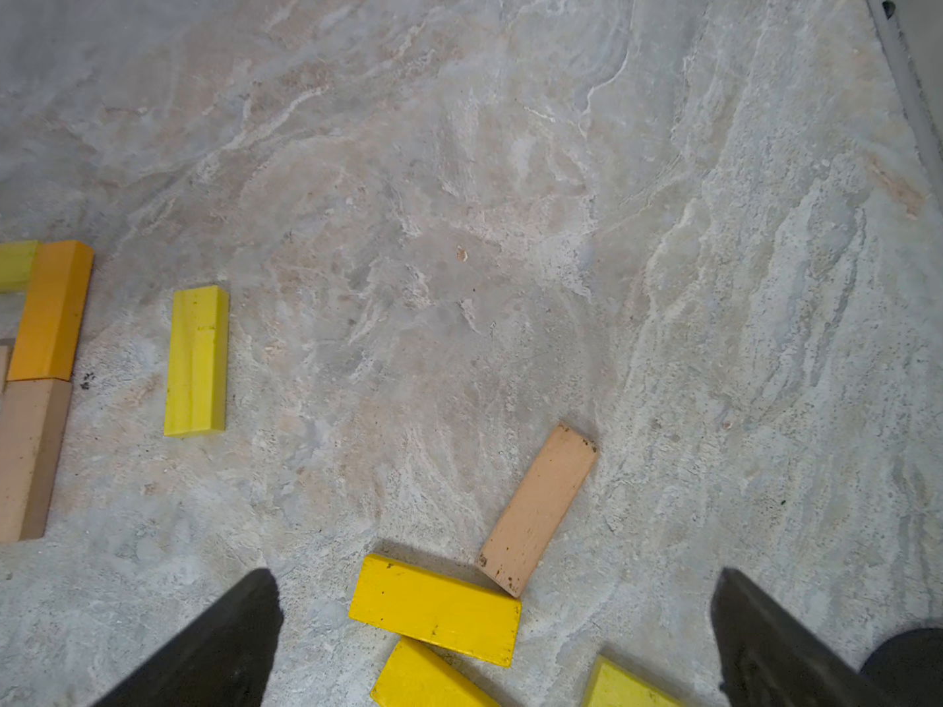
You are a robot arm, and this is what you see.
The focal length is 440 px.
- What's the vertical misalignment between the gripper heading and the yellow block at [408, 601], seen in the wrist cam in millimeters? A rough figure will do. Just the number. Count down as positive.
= +143
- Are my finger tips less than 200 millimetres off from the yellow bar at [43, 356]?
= no
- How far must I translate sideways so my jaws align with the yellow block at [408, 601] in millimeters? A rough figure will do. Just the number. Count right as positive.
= -45
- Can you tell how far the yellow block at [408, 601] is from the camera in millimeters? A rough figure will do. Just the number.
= 244
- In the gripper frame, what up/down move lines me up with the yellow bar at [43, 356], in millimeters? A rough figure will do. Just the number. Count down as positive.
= +52
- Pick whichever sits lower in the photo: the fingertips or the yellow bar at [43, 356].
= the fingertips
